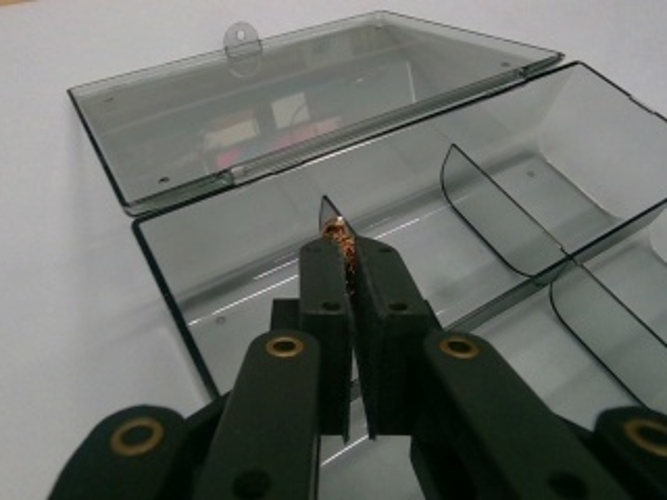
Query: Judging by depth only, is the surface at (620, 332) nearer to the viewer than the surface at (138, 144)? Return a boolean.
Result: true
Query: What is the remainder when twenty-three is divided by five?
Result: The remainder is three.
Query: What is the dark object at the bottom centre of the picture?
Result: It is a black two-jawed gripper with brass-coloured rings at its joints.
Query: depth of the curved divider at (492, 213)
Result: 0.183 m
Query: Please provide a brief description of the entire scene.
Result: A transparent, grey-tinted plastic container with its lid open rests on a pale surface. In the foreground, a black mechanical gripper extends towards it, with some copper-coloured material visible between the tips of its jaws.
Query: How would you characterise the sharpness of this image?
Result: Slightly soft and grainy.
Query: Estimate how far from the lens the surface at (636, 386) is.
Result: 0.154 m
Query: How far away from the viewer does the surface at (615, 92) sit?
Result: 0.178 m
